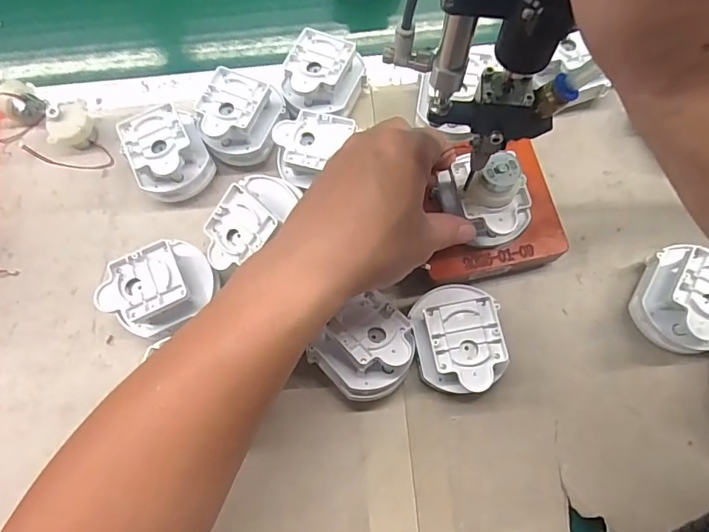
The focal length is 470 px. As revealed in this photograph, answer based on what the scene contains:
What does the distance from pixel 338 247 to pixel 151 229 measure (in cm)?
21.5

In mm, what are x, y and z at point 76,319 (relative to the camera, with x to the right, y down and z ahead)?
(-207, 40, 350)

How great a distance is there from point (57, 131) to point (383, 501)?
37.1 cm

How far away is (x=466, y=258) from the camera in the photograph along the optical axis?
0.325 meters

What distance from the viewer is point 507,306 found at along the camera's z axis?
0.344m

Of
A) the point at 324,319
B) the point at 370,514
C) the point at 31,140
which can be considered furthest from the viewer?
the point at 31,140

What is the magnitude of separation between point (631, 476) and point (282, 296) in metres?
0.264

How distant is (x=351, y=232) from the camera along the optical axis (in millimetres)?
225

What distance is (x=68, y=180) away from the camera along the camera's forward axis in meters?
0.385

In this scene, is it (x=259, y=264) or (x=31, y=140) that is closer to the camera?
(x=259, y=264)

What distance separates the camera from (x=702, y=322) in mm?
284

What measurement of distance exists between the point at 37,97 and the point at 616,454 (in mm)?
531

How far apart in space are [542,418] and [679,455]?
0.294ft

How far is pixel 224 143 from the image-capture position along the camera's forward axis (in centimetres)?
36.0

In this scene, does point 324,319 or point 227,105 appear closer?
point 324,319

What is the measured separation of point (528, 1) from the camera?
159 mm

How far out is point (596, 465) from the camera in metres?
0.308

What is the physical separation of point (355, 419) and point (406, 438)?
0.121ft

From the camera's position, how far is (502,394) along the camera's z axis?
325mm

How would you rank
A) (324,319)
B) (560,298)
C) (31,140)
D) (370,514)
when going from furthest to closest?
1. (31,140)
2. (560,298)
3. (370,514)
4. (324,319)

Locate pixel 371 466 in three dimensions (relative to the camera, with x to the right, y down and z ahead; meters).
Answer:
(0.011, 0.135, 0.314)

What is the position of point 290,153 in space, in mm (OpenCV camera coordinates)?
(-45, -80, 332)
